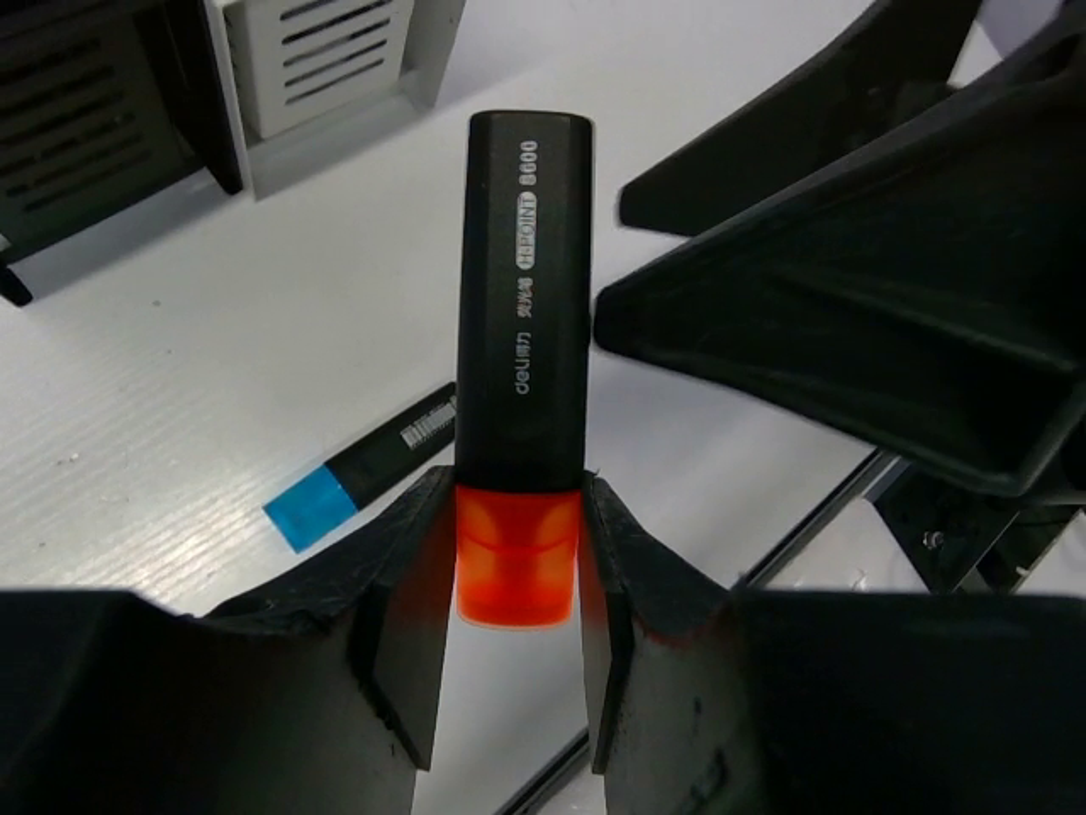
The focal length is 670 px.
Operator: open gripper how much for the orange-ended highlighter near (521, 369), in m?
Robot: About 0.025 m.
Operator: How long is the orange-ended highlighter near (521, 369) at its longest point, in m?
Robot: About 0.097 m.
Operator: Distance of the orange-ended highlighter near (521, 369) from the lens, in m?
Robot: About 0.129 m.
